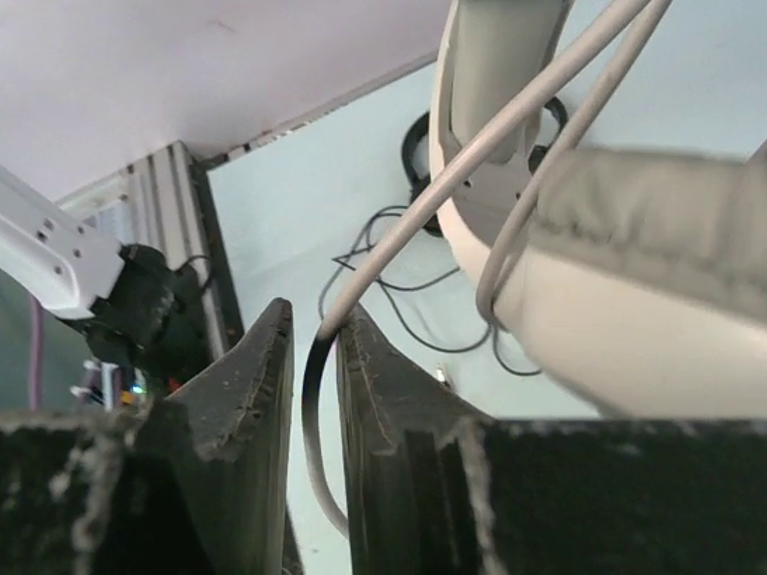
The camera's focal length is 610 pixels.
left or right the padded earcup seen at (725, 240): right
